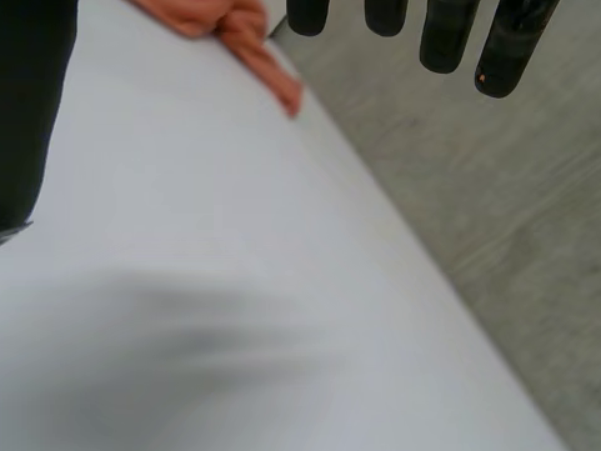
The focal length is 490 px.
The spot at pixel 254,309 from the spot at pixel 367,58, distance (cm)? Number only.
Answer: 58.1
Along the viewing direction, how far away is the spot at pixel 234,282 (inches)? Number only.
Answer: 13.4
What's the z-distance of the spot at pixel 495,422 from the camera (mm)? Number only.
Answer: 507
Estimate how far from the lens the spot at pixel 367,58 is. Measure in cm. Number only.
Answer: 79.5
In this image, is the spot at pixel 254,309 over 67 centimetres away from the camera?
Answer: no
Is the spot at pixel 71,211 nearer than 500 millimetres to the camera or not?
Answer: yes
